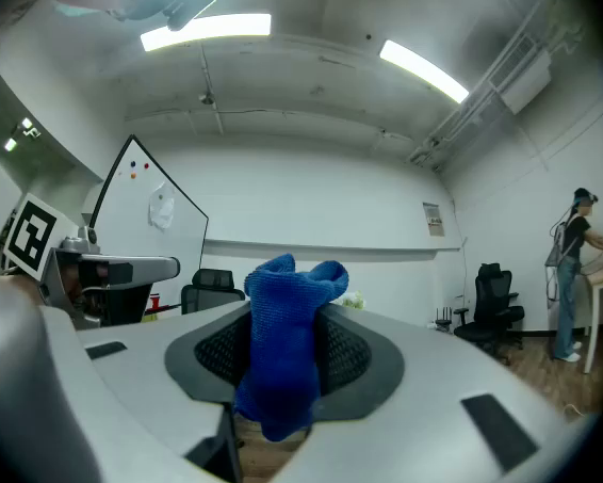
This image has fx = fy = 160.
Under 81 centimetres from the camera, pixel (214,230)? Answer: No.
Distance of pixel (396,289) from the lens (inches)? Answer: Maybe 75.6 inches.
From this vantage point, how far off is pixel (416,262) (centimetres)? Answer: Its depth is about 206.7 centimetres.
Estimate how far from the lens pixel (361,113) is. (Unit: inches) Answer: Somewhere near 70.5 inches.
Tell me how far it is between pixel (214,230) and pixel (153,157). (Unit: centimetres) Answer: approx 164.1 centimetres
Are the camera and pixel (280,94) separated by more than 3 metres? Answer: No.
